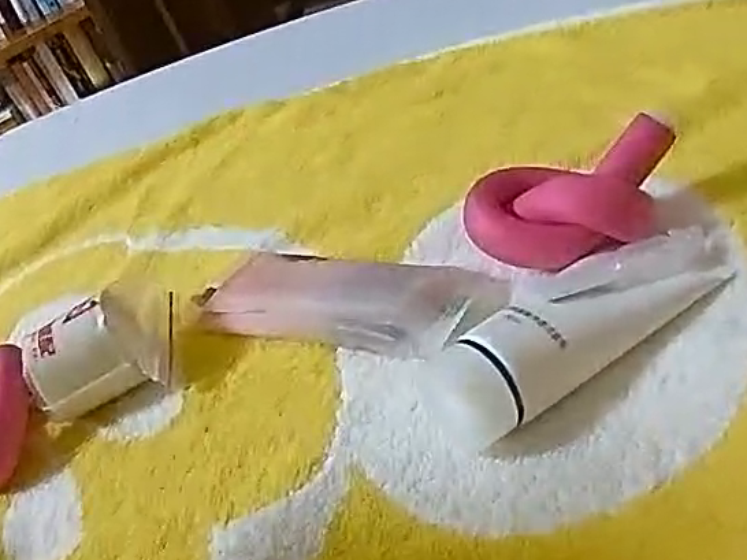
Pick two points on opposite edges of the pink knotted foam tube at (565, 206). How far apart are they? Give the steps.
Physical span ≈ 6.2 cm
Edge pixels: (473, 243), (650, 173)
Span in the image = √((650 − 473)² + (243 − 173)²) = 190 px
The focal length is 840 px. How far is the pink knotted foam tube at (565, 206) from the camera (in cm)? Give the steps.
Depth = focal length × physical span / span in the image = 840 × 6.2 / 190 = 27.4 cm
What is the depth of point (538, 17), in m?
0.430
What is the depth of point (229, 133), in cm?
43.8
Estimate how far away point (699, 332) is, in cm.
23.5
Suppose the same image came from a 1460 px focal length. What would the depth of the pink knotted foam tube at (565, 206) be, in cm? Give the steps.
Depth = focal length × physical span / span in the image = 1460 × 6.2 / 190 = 47.6 cm
